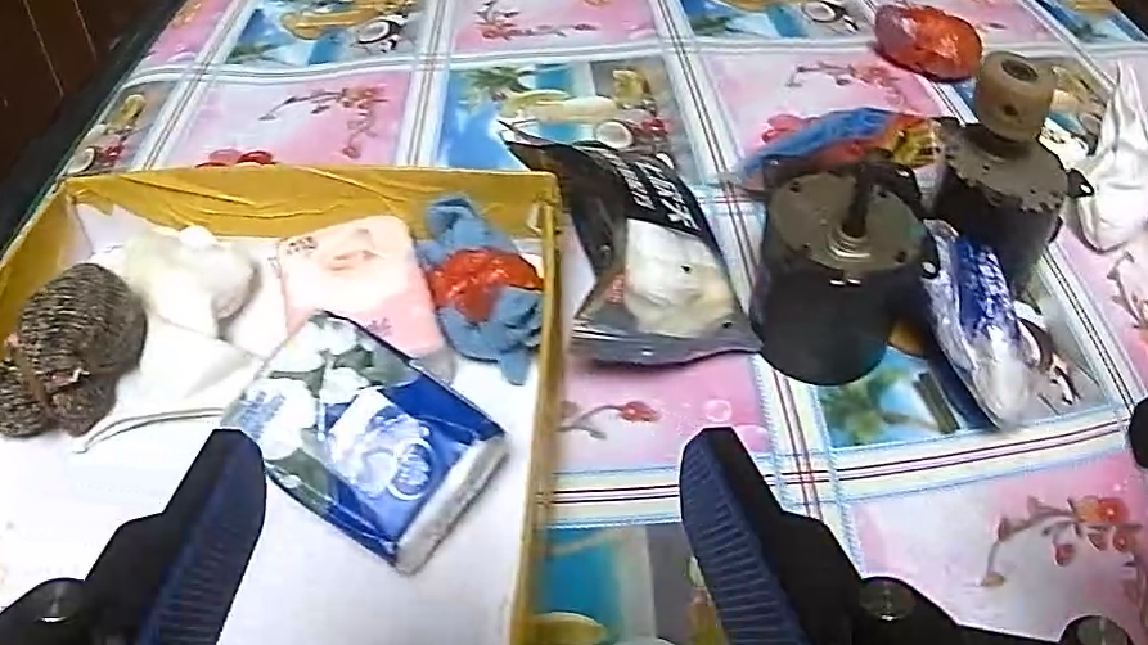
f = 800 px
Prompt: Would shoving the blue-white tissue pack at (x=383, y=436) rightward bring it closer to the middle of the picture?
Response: yes

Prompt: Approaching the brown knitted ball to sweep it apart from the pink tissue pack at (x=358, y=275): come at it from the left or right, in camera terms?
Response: right

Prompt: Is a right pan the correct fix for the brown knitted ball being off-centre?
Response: no

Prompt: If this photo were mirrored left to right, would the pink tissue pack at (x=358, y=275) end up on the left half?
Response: no

